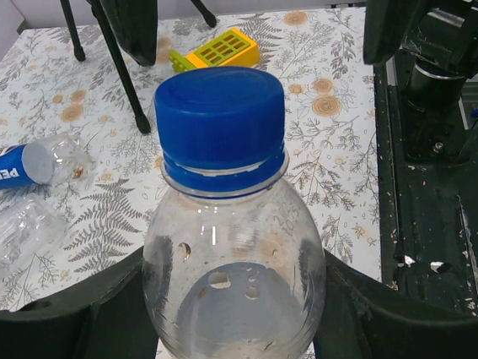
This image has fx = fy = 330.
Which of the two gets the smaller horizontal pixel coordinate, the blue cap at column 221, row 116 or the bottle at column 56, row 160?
the bottle
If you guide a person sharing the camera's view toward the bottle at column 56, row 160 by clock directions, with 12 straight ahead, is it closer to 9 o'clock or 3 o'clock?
9 o'clock
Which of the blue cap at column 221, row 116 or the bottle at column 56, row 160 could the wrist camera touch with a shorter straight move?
the blue cap
